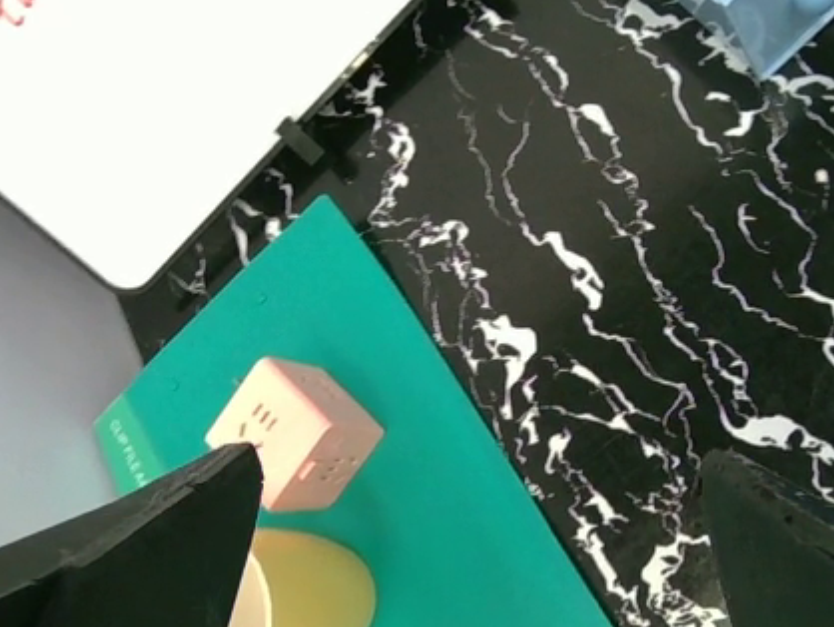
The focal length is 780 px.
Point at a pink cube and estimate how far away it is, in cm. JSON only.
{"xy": [292, 434], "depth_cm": 40.3}
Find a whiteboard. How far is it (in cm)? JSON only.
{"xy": [148, 20], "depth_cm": 45.8}
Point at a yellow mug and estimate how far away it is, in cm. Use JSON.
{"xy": [308, 620], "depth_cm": 36.7}
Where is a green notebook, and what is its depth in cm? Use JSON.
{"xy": [447, 560], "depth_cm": 41.6}
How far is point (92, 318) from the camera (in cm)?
59.9
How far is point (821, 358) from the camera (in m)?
0.351
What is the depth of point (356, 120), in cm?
49.8
